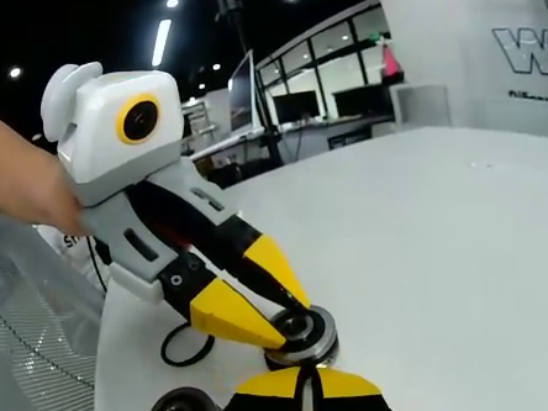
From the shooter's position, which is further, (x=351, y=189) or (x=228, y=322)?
(x=351, y=189)

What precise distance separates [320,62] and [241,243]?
4242 mm

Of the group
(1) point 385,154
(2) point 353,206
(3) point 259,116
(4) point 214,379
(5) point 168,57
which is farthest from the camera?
(5) point 168,57

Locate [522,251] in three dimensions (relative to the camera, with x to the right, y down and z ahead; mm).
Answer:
(200, 30, 137)

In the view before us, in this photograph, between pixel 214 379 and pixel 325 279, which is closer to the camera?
pixel 214 379

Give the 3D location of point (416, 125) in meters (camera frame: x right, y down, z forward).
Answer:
(0.938, -0.576, 1.523)

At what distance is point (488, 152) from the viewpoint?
0.419 metres

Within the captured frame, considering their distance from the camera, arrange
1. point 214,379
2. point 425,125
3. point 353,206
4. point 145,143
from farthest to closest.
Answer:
point 425,125 → point 353,206 → point 214,379 → point 145,143

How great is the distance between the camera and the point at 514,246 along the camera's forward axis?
0.147 metres

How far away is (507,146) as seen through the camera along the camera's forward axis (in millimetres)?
443

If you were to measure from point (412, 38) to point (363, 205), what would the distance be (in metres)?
2.380

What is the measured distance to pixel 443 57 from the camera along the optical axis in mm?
1614

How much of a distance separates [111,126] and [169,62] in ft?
13.964

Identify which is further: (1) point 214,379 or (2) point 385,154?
(2) point 385,154

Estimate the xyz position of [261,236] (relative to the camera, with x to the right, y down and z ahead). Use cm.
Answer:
(-0.7, 1.7, 14.8)

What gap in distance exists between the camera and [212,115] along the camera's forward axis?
176.28 inches

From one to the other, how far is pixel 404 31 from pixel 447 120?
1156 millimetres

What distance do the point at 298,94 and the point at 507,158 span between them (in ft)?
8.070

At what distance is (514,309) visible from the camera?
9.8 cm

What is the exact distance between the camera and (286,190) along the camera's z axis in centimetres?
46.1

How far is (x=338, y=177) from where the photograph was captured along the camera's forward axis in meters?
0.460

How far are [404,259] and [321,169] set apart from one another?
15.19 inches

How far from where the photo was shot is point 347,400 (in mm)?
68
